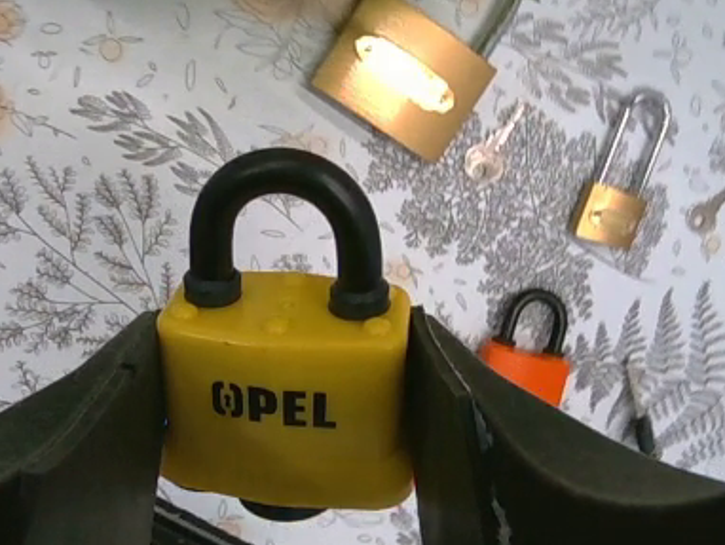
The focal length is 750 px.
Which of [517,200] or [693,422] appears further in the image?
[693,422]

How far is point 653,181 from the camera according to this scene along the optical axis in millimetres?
368

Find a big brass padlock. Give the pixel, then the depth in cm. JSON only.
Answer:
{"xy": [405, 75], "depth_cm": 31.5}

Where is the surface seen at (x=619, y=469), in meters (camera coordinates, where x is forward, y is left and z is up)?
(0.077, -0.025, -0.020)

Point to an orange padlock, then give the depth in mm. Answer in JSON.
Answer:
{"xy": [524, 348], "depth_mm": 376}

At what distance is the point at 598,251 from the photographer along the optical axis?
0.371 metres

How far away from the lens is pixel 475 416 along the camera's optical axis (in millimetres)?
95

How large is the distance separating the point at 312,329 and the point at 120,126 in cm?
21.9

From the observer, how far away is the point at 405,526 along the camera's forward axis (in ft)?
1.277

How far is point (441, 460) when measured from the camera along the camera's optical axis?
0.113 metres

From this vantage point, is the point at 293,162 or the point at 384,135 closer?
the point at 293,162

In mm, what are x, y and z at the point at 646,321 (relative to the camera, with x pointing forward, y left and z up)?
(386, -141, -24)

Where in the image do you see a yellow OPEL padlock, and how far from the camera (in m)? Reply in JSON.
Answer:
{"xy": [287, 384], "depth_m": 0.125}

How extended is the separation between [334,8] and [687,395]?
0.873 ft

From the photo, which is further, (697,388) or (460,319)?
(697,388)

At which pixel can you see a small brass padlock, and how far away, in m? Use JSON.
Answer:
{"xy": [613, 196], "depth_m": 0.354}

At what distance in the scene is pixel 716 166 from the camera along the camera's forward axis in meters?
0.372

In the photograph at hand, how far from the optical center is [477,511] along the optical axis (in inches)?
3.59

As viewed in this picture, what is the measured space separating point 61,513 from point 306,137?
0.267 meters

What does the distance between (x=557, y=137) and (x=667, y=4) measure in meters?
0.078

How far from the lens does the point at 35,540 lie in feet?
0.221
